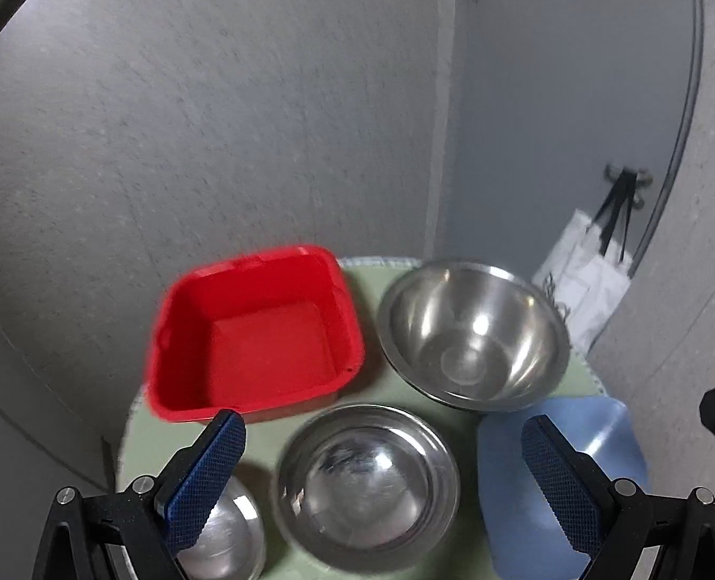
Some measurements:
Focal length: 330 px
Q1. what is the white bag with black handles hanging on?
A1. it's hanging from a hook or handle on the grey surface in the background.

Q2. Looking at this photo, what's the depth of the point at (376, 416)?
A2. About 38.2 centimeters from the camera.

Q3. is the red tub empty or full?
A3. empty

Q4. How far is the medium steel bowl at (366, 489) from me, looking through this camera?
A4. Estimated at 35.5 centimeters.

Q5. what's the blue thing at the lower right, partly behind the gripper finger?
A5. a blue plastic tray or tub

